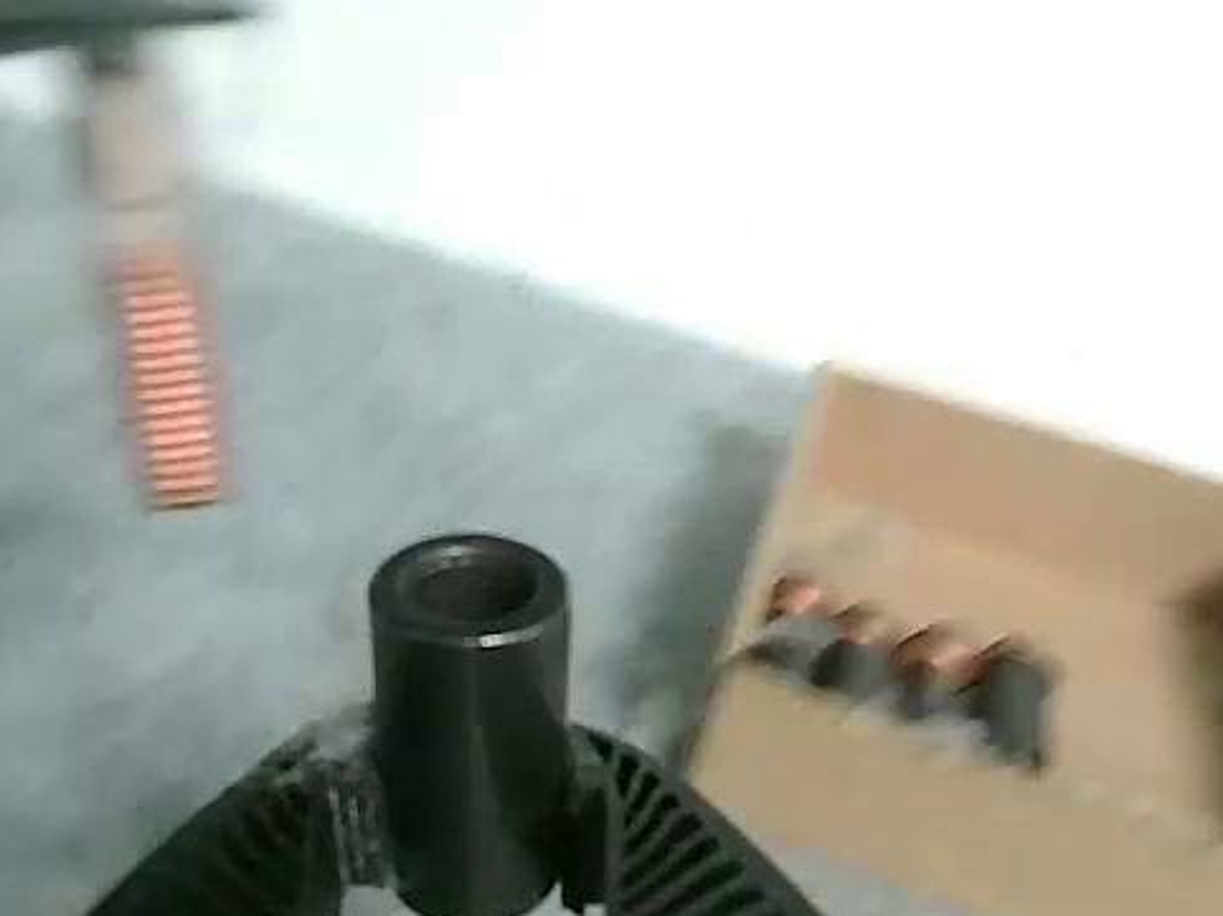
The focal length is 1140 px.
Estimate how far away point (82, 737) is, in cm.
24.4
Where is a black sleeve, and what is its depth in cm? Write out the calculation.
Position in the image: (470, 704)
Opposite edges: (369, 729), (569, 729)
Size in pixels = 569 - 369 = 200 px
Real size: about 2.0 cm
Distance from the camera = focal length * real size / size in pixels = 1140 * 2.0 / 200 = 11.4 cm
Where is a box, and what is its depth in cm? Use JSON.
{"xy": [960, 815], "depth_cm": 23.5}
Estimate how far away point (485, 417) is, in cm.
37.6
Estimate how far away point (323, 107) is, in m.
0.504
